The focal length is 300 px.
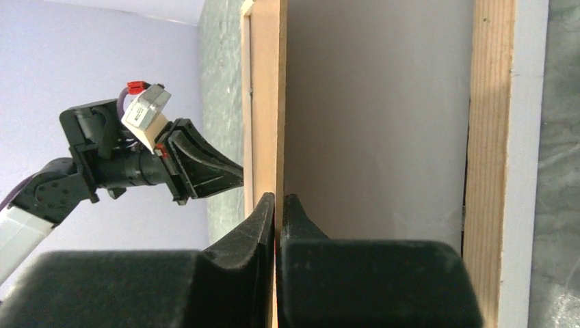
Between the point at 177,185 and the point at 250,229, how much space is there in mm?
324

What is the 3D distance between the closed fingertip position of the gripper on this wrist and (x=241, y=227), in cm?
5.3

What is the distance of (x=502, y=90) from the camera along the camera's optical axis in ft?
0.40

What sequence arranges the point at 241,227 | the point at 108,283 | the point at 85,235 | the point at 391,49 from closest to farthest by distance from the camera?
the point at 108,283, the point at 241,227, the point at 391,49, the point at 85,235

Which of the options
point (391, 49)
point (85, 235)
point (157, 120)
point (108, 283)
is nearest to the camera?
point (108, 283)

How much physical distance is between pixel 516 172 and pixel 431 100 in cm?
5.5

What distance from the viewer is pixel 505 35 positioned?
118mm

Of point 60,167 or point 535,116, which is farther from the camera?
point 60,167

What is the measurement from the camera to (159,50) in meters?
0.82

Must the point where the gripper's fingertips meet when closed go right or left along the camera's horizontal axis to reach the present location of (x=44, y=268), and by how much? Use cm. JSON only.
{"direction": "left", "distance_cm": 2.2}

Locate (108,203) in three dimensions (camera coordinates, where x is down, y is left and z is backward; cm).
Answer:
(10.3, 47.6, -74.9)

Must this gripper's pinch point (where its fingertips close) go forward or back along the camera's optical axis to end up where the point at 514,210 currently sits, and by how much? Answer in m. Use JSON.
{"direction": "back", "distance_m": 0.031}

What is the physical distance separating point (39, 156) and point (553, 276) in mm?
916

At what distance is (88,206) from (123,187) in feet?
1.42

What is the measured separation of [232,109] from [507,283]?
473mm

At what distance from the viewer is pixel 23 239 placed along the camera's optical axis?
365 mm

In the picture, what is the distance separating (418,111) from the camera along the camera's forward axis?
0.16 meters

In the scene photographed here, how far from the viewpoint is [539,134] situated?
11.3 centimetres

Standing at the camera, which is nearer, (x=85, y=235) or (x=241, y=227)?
(x=241, y=227)

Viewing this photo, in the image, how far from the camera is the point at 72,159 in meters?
0.40

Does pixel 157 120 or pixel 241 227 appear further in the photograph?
pixel 157 120

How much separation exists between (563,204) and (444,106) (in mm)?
64

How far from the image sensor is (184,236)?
82.6cm

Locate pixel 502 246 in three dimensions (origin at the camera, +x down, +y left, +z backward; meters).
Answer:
(0.034, -0.085, -0.121)

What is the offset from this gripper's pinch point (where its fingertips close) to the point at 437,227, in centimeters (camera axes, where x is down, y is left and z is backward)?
(1.6, -8.1, -0.6)

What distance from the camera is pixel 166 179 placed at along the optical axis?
0.38m

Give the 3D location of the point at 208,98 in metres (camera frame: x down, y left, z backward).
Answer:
(-0.159, 0.216, -0.735)
